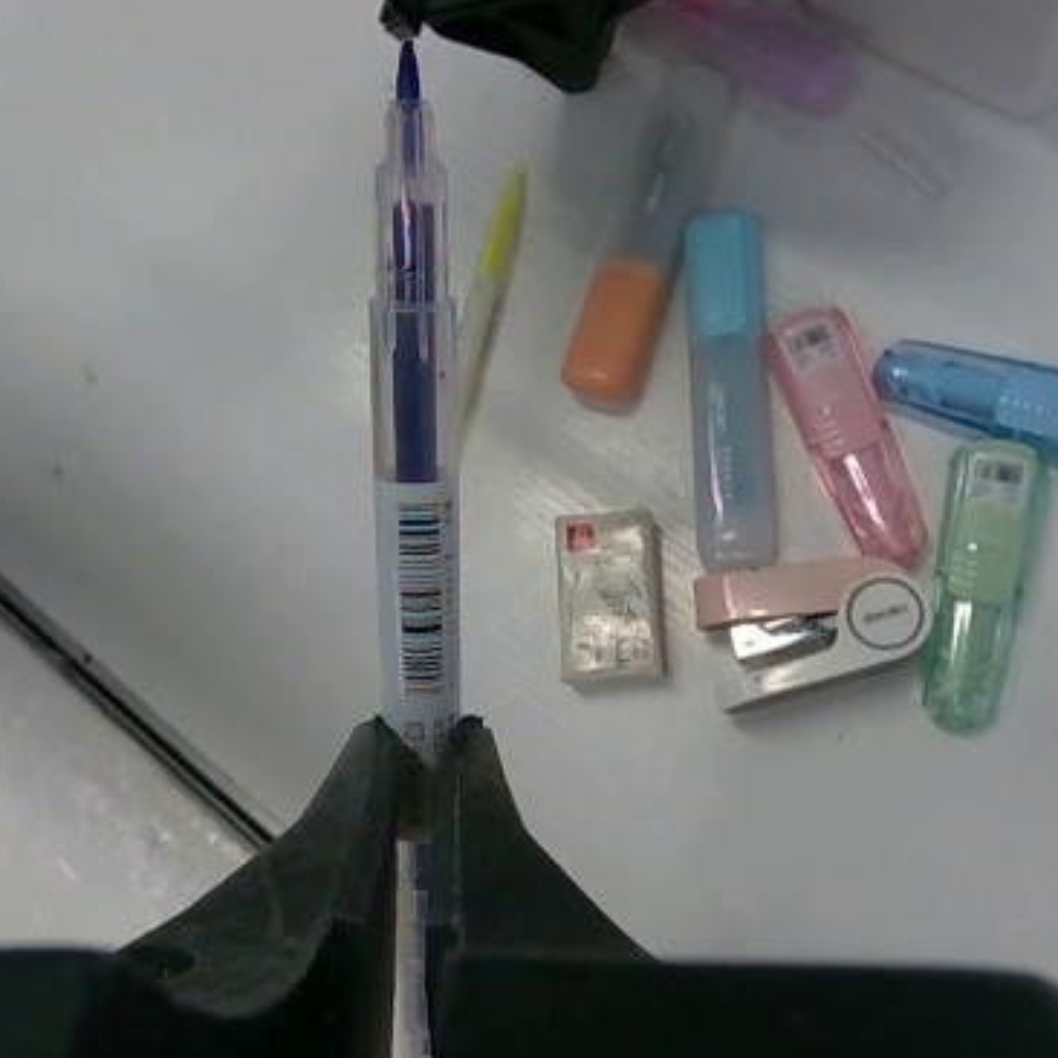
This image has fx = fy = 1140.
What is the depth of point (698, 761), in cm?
35.6
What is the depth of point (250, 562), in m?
0.413
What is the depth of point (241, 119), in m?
0.443
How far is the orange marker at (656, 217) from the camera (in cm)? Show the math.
True size ≈ 12.2 cm
Edge pixels: (592, 403), (708, 70)
Size in pixels = √((708 − 592)² + (403 − 70)²) = 353 px
Depth = focal length × true size ÷ size in pixels = 1140 × 12.2 ÷ 353 = 39.4 cm
